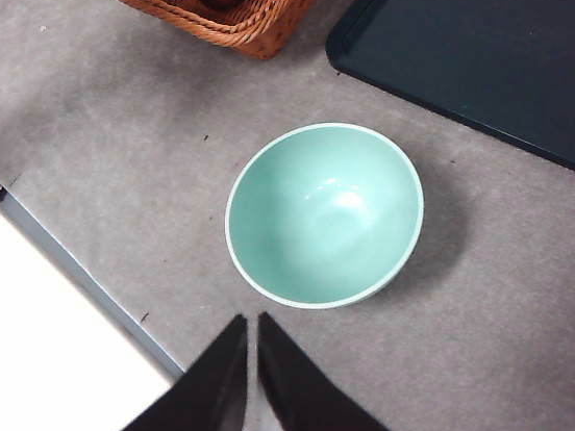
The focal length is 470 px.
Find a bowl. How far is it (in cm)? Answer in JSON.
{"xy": [325, 214], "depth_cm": 33.5}
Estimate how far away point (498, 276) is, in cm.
28.3
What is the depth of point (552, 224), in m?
0.283
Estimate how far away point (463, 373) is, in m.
0.271
